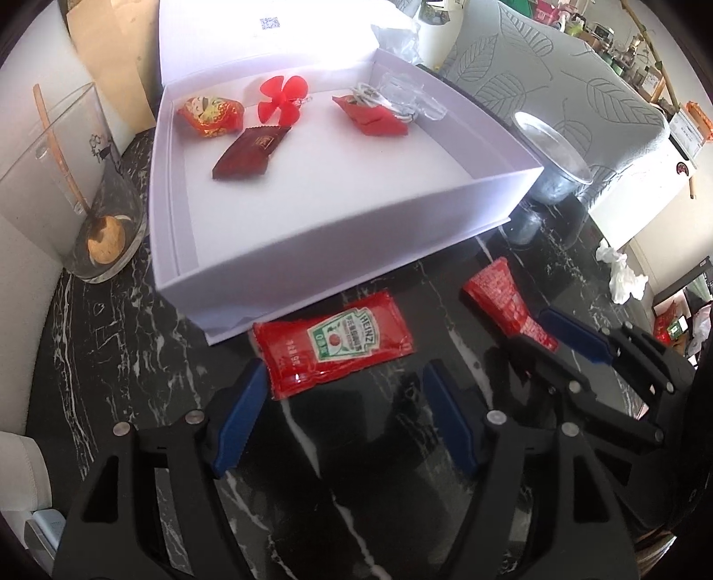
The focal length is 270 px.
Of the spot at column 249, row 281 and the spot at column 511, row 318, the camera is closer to the spot at column 249, row 281.
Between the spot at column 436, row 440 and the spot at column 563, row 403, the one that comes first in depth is the spot at column 563, row 403.
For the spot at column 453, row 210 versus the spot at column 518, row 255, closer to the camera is the spot at column 453, row 210.
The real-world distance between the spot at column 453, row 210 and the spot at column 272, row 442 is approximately 14.2 cm.
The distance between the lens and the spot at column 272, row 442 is 10.9 cm.
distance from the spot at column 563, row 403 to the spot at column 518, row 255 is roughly 11.8 cm
